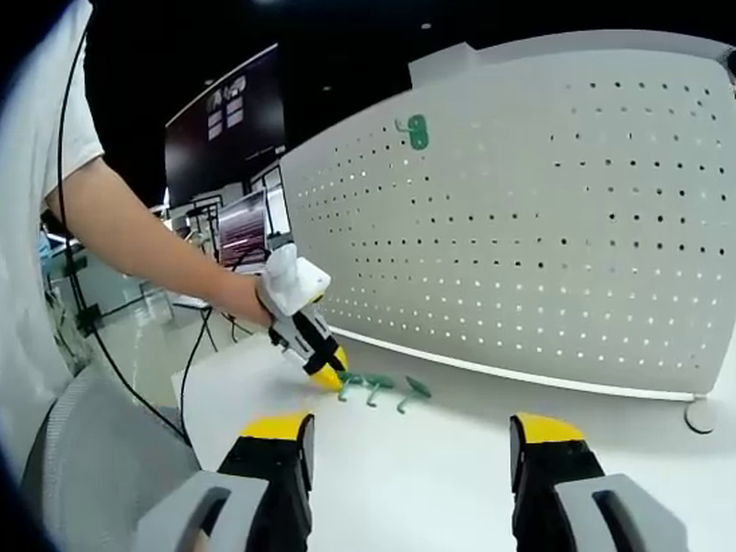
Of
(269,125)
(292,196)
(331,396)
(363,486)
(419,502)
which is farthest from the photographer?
(269,125)

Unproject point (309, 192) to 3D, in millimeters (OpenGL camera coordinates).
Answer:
(-109, 150, -496)

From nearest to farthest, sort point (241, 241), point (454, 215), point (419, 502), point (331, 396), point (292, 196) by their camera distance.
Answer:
point (419, 502)
point (454, 215)
point (331, 396)
point (292, 196)
point (241, 241)

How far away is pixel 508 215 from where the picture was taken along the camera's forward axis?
0.264 meters

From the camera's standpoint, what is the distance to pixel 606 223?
0.191m

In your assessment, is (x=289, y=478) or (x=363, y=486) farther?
(x=363, y=486)

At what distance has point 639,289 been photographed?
0.585ft

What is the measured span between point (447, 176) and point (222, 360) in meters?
0.561

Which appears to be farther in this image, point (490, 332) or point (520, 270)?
point (490, 332)

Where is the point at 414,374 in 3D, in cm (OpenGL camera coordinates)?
(6.3, -13.9, -38.1)

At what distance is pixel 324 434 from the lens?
0.971ft

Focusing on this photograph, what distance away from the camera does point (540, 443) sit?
0.066m

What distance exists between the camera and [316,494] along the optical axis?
21.1 centimetres

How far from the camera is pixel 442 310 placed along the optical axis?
36.5 centimetres

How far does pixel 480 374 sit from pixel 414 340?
0.116 meters

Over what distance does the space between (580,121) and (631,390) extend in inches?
11.71

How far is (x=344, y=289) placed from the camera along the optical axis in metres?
0.507

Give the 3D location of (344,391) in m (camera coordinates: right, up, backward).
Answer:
(-0.036, -0.161, -0.375)

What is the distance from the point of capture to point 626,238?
179 mm

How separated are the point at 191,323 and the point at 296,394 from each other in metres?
3.393

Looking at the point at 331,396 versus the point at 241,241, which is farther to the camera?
the point at 241,241

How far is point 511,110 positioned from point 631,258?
18.8 centimetres

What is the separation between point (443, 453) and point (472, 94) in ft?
1.225
